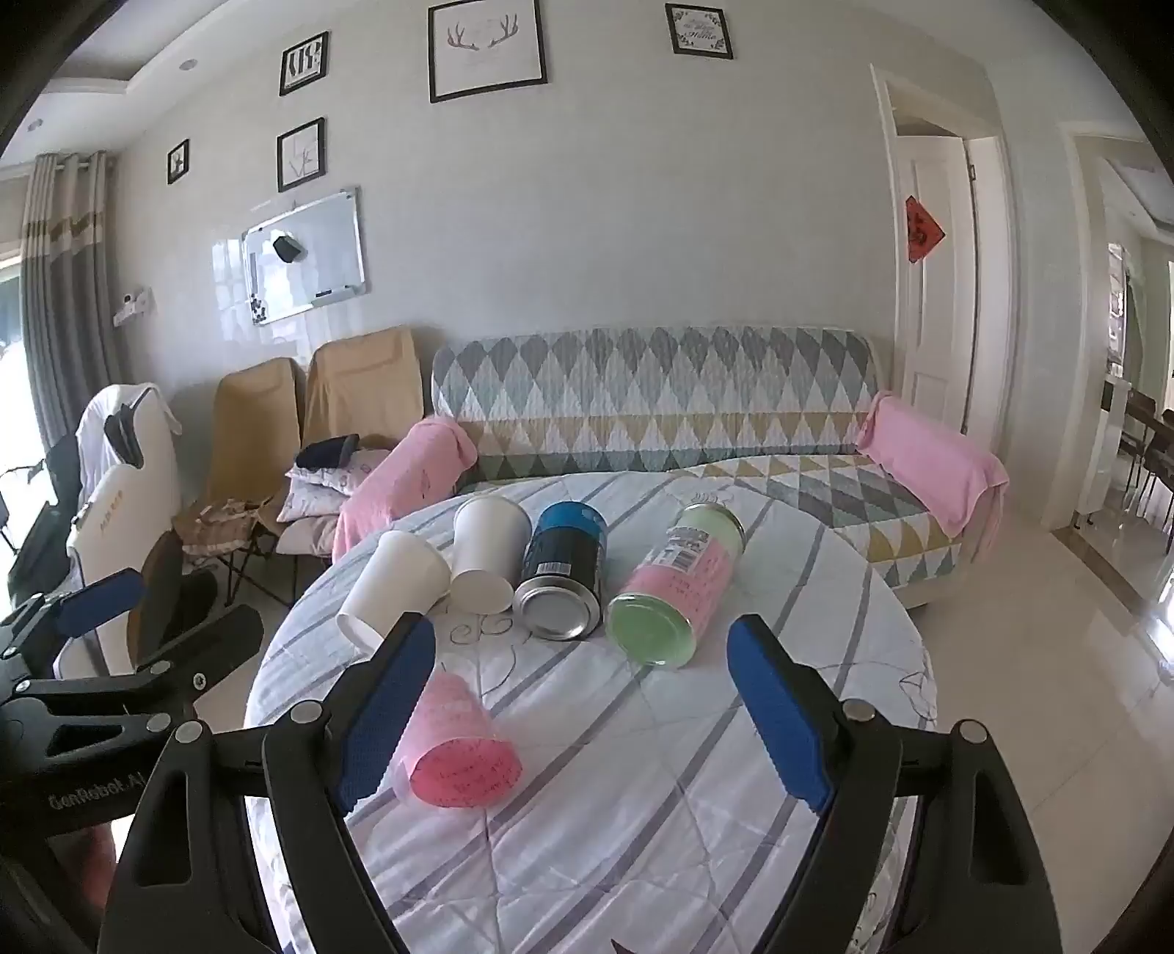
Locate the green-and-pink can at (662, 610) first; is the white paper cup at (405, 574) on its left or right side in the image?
Left.
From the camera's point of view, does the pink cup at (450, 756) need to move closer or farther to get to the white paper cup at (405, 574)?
Farther.
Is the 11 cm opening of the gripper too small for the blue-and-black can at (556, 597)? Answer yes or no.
No.
